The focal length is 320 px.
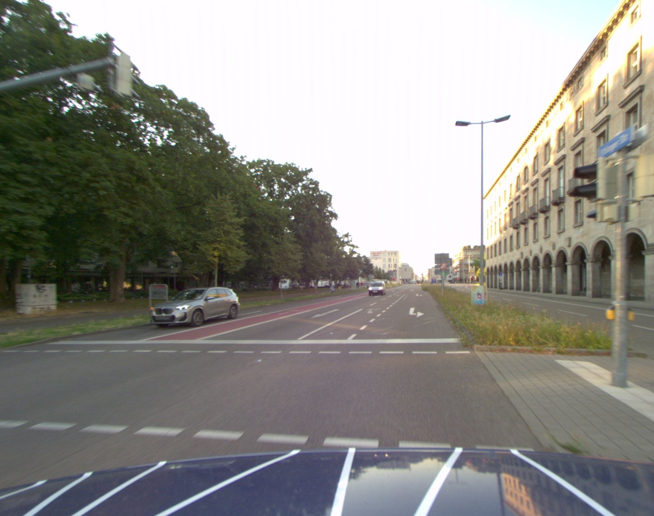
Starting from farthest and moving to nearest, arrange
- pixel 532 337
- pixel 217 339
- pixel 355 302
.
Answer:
1. pixel 355 302
2. pixel 217 339
3. pixel 532 337

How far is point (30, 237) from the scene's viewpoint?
13.3m

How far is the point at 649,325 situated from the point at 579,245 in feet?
68.1

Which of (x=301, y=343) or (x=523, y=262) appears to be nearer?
(x=301, y=343)

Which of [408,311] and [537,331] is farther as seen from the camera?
[408,311]

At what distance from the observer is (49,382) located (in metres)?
6.31

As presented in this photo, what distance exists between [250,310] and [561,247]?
100 ft

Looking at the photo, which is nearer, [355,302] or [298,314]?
[298,314]

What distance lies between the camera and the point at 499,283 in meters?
55.8

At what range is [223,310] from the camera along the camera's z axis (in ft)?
48.7

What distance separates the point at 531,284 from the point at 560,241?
32.9ft

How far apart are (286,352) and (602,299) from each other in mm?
26062

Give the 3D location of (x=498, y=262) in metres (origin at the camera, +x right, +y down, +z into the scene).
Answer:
(32.15, 0.83, 56.27)

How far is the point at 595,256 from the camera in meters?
24.3

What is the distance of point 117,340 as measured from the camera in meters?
11.3

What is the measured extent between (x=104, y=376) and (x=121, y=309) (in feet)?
54.0

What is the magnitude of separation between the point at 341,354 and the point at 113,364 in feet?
17.3

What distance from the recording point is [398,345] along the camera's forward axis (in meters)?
7.78

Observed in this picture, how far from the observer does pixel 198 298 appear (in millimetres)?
15133

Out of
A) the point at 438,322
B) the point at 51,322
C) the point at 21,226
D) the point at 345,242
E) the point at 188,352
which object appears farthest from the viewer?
the point at 345,242

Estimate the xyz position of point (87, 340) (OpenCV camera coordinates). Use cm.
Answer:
(-834, 298, 1163)

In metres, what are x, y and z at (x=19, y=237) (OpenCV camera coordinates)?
(-13.43, -0.76, 15.32)

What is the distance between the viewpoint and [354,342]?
28.3 feet
